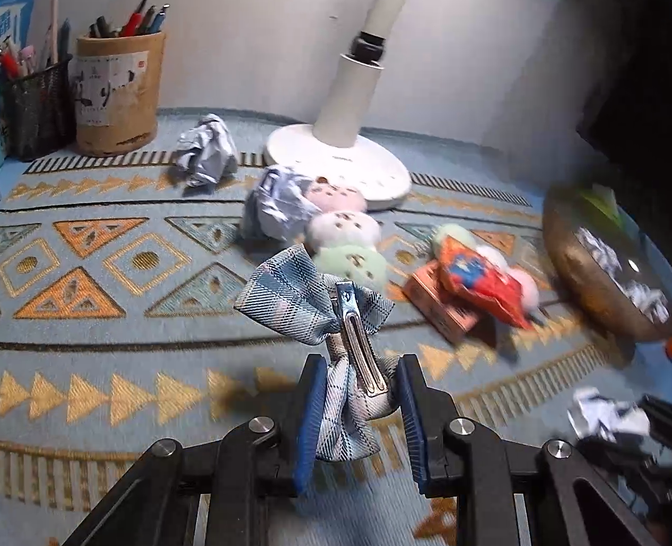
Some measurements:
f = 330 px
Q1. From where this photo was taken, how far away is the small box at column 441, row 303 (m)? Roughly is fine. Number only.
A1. 0.22

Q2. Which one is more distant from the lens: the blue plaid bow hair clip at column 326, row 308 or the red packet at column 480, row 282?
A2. red packet

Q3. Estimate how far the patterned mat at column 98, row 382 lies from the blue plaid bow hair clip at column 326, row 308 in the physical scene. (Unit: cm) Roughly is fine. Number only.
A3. 13

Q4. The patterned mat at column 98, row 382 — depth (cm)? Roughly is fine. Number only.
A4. 13

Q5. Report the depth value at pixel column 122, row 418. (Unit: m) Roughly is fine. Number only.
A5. 0.12

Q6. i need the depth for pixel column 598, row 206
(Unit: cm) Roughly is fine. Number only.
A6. 54

